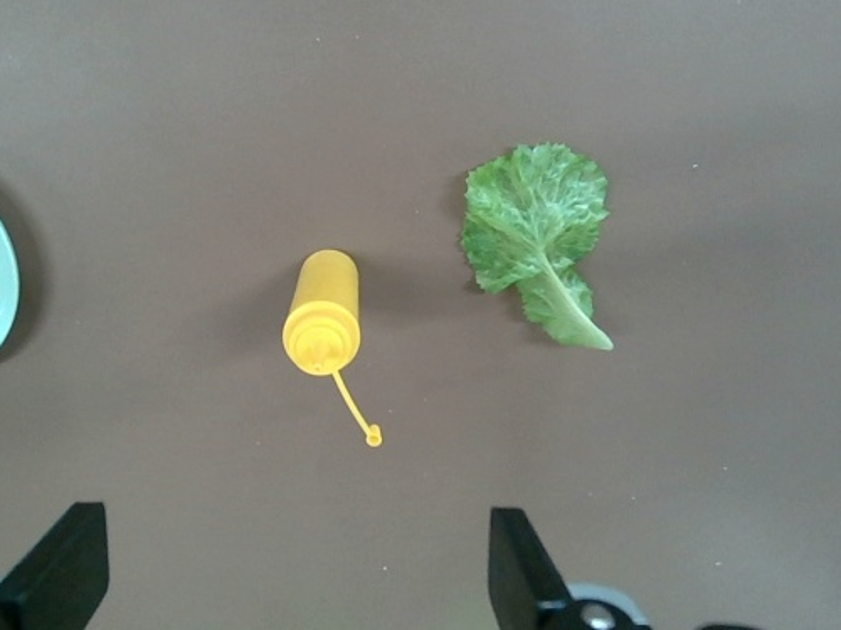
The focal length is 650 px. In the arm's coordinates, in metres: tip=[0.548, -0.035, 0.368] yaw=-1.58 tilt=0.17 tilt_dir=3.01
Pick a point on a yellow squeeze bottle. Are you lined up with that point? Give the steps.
Yellow squeeze bottle: at (322, 313)
Going straight down, the gripper lands at: (338, 229)
Offset right in the picture ≈ -0.007 m
Offset up in the picture ≈ -0.023 m
Picture right, in the arm's axes = (cos(yaw), sin(yaw)) = (cos(-1.58), sin(-1.58)) = (-0.009, -1.000)
Picture up, in the arm's axes = (-sin(yaw), cos(yaw)) = (1.000, -0.009)
Move = offset right × picture right + offset up × picture up = -0.007 × (-0.009, -1.000) + (-0.023) × (1.000, -0.009) = (-0.023, 0.007) m
Goal = tip + move = (0.548, -0.035) + (-0.023, 0.007) = (0.525, -0.028) m
Length of the move = √((-0.023)² + 0.007²) = 0.024 m
Lined up (within 0.02 m)? 0.024 ≥ 0.02, so no
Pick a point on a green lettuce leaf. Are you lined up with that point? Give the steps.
Green lettuce leaf: at (537, 231)
Going straight down, the gripper lands at: (338, 229)
Offset right in the picture ≈ 0.152 m
Offset up in the picture ≈ 0.002 m
Picture right, in the arm's axes = (cos(yaw), sin(yaw)) = (cos(-1.58), sin(-1.58)) = (-0.009, -1.000)
Picture up, in the arm's axes = (-sin(yaw), cos(yaw)) = (1.000, -0.009)
Move = offset right × picture right + offset up × picture up = 0.152 × (-0.009, -1.000) + 0.002 × (1.000, -0.009) = (0.001, -0.152) m
Goal = tip + move = (0.548, -0.035) + (0.001, -0.152) = (0.549, -0.187) m
Length of the move = √(0.001² + (-0.152)²) = 0.152 m
Lined up (within 0.02 m)? 0.152 ≥ 0.02, so no
